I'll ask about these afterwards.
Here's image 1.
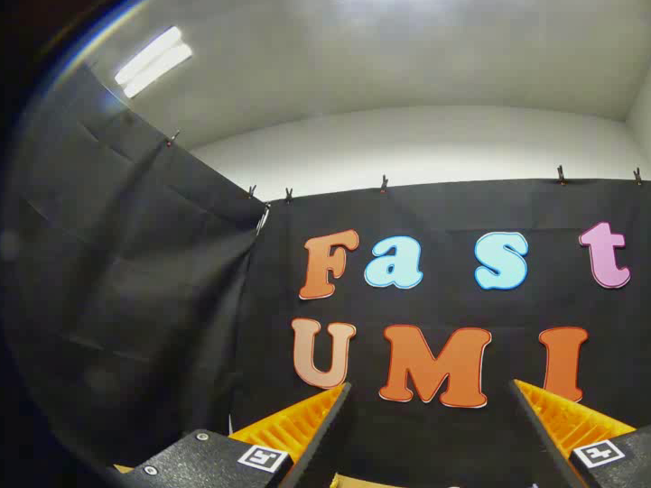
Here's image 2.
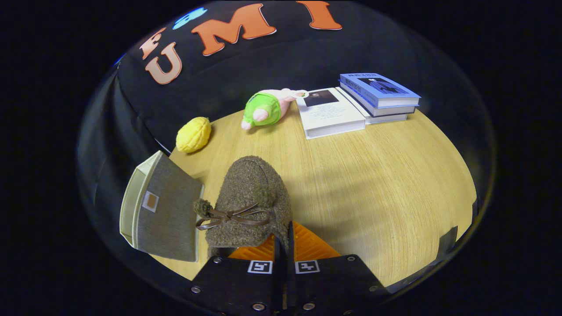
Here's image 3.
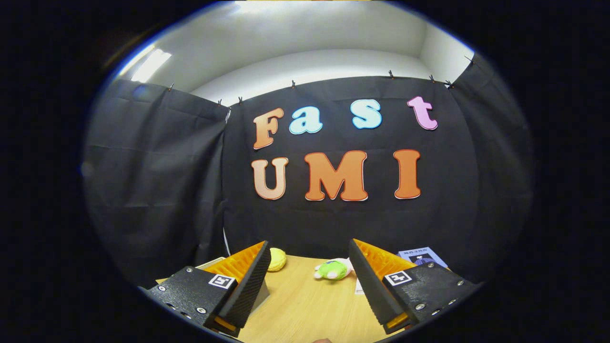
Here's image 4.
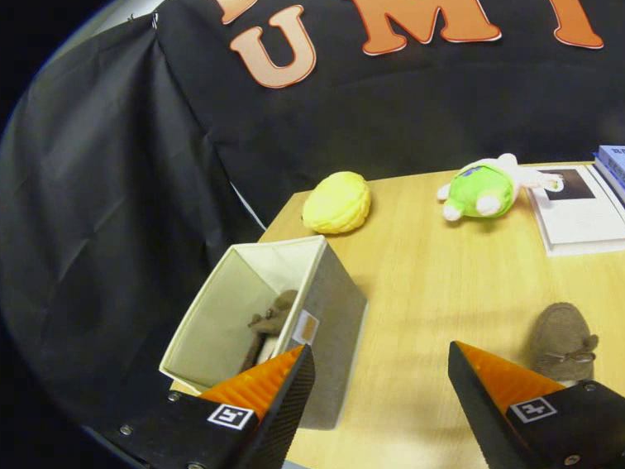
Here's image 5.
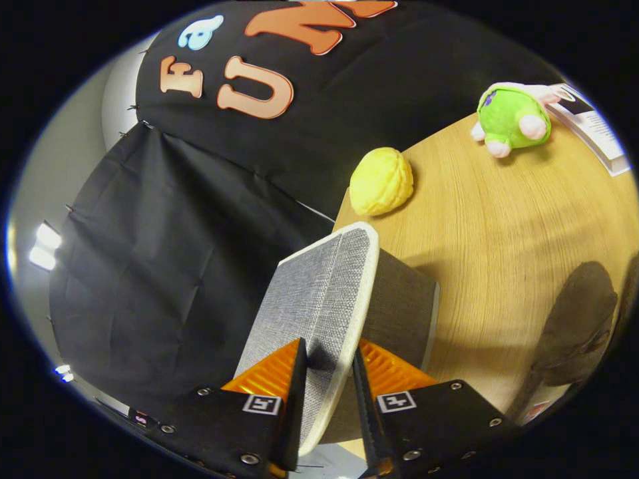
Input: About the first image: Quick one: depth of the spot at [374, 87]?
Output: 235 cm
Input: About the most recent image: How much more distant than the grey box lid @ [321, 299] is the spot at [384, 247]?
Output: 26 cm
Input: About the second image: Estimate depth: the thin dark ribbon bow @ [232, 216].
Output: 11 cm
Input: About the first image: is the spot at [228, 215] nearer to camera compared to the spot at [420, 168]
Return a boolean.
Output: true
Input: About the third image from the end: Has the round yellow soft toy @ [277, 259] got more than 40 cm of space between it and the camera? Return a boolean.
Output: true
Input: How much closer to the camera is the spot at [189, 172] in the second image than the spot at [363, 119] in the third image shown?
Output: 42 cm
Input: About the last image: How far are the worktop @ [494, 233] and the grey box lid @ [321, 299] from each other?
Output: 24 cm
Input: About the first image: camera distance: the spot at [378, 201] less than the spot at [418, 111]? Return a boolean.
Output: true
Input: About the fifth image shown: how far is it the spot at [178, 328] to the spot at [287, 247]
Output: 68 cm
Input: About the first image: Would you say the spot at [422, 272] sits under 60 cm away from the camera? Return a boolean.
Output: false
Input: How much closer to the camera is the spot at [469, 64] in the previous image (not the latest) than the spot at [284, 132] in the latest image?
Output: 28 cm
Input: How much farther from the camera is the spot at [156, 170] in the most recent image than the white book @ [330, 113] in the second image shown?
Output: 46 cm
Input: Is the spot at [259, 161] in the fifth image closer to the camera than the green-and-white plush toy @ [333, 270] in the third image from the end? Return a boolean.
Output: false
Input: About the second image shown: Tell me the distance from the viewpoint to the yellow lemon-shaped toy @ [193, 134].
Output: 45 cm
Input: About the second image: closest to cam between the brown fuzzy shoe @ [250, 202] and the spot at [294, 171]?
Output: the brown fuzzy shoe @ [250, 202]
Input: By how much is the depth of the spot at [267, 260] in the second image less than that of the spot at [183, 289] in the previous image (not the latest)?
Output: 86 cm
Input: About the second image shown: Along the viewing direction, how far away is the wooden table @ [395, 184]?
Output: 22 cm
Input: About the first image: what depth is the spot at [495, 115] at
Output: 210 cm
